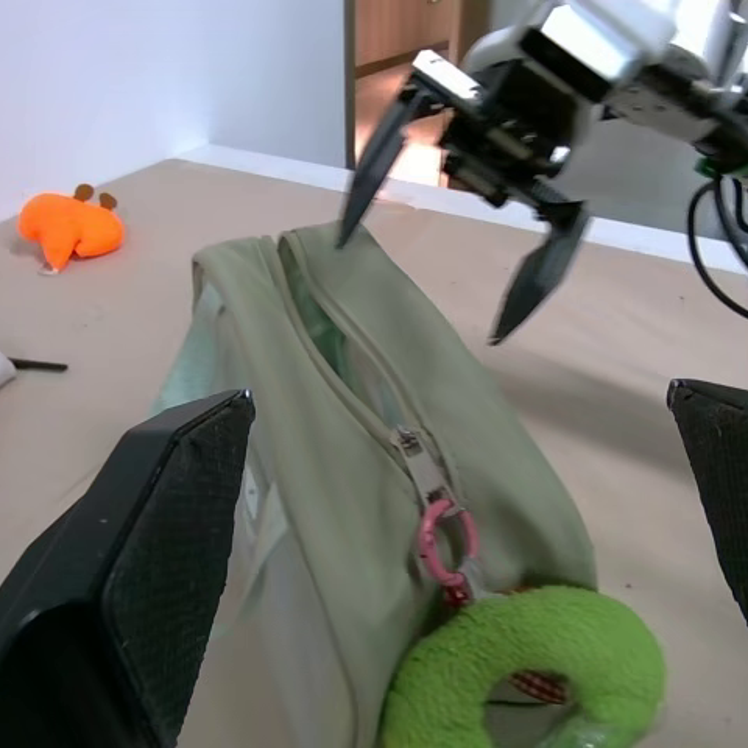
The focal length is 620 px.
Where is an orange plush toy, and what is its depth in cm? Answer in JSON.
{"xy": [70, 226], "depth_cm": 57.6}
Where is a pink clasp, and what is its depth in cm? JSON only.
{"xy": [441, 510], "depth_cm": 21.2}
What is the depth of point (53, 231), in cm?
56.9
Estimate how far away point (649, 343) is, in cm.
51.5
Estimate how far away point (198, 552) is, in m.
0.077
